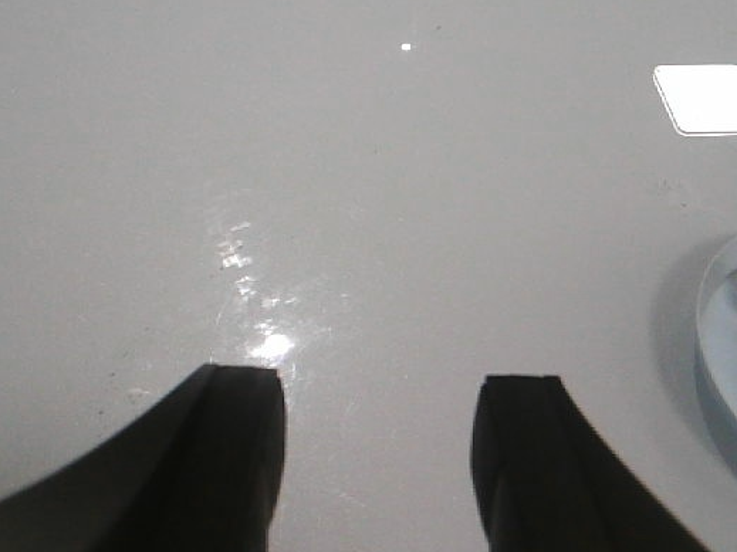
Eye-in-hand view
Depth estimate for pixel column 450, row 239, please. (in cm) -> ~41.6 centimeters
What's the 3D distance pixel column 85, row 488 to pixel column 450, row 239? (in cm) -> ~34.9 centimeters
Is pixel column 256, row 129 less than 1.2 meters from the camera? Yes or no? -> yes
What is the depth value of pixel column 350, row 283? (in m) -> ~0.396 meters
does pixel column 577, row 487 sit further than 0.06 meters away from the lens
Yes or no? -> yes
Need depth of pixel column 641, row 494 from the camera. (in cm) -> ~8.6 centimeters
